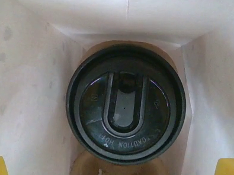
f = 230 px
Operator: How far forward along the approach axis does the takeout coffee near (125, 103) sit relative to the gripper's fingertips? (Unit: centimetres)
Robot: 6.7
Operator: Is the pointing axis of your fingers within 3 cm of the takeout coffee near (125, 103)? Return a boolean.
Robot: true
